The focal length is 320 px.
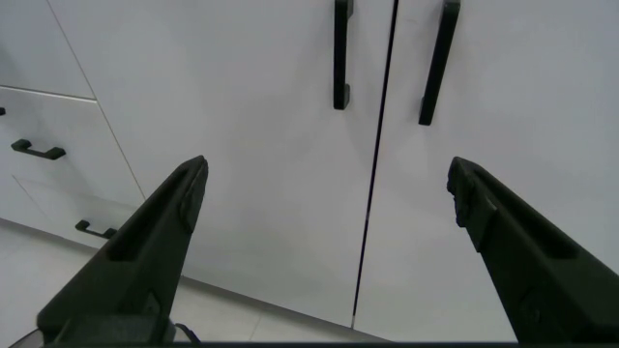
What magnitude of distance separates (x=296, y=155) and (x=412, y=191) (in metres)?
0.144

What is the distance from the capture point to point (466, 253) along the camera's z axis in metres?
0.404

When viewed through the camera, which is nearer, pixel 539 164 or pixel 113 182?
pixel 539 164

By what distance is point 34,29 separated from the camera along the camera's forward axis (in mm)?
392

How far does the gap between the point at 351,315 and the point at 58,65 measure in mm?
614

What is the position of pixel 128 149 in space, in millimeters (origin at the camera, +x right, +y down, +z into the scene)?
(-281, -41, 488)

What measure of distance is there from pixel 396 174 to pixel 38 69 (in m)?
0.506

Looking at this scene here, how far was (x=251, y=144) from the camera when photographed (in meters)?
0.398

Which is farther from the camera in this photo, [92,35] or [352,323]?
[352,323]

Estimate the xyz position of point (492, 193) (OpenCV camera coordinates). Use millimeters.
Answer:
(60, 6, 102)

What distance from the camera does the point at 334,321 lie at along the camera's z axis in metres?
0.637

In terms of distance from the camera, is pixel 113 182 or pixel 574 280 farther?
pixel 113 182

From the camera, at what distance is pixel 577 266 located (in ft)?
0.241

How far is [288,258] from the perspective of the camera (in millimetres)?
539

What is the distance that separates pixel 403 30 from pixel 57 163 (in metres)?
0.644

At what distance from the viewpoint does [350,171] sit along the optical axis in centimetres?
37.6

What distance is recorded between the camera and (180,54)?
34.6cm

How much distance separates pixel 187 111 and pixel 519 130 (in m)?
0.365

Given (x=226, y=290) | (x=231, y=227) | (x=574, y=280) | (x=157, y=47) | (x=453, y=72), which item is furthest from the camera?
(x=226, y=290)

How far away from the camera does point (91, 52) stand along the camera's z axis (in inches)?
15.23

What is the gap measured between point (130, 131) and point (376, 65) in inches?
14.51

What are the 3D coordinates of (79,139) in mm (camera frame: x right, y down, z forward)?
(-375, -59, 512)

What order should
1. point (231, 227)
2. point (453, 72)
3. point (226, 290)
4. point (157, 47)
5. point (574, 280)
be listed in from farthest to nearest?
point (226, 290)
point (231, 227)
point (157, 47)
point (453, 72)
point (574, 280)
